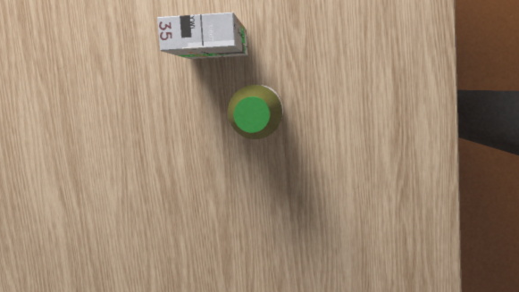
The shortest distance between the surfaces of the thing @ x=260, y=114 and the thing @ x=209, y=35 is 3.3 cm.
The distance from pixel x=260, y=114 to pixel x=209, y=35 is 7.8 cm.
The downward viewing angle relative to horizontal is 81 degrees.
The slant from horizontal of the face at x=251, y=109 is 0 degrees.
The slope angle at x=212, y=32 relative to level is 0 degrees.
